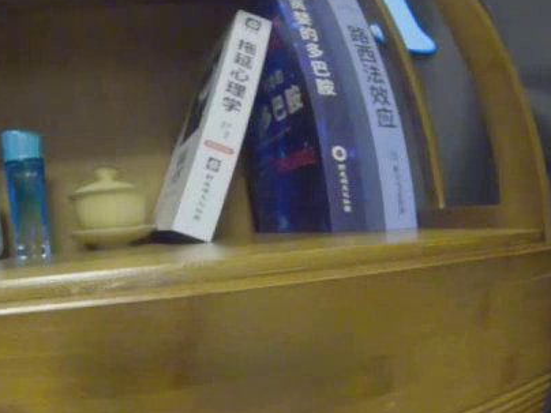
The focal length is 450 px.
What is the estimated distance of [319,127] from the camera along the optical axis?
37.8 centimetres

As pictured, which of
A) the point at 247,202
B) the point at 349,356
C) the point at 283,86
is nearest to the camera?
the point at 349,356

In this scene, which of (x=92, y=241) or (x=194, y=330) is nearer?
(x=194, y=330)

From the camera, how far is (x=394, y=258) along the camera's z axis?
0.614 feet

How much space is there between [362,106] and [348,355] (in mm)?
261

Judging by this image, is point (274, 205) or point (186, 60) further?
point (186, 60)

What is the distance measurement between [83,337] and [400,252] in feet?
0.44

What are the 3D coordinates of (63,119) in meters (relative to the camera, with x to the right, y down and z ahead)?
(-0.237, -0.128, 0.480)

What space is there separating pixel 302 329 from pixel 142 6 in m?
0.56

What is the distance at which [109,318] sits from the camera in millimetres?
133

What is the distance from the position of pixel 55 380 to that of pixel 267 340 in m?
0.08

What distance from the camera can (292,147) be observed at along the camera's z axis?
41.8cm

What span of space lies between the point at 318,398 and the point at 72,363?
9.6 cm

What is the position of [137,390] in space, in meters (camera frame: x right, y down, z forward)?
(-0.044, 0.071, 0.133)

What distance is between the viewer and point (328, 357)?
0.16 m

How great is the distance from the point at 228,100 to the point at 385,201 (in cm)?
15.9

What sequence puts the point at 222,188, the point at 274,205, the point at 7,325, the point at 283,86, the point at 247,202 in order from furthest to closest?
the point at 247,202
the point at 274,205
the point at 283,86
the point at 222,188
the point at 7,325

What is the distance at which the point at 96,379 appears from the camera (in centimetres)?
12.8

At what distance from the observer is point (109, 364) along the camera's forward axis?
13.1cm

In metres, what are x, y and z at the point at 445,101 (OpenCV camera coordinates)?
(0.345, -0.240, 0.804)

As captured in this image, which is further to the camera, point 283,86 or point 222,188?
point 283,86

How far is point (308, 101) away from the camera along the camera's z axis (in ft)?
1.25

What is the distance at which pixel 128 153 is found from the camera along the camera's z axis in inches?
19.88
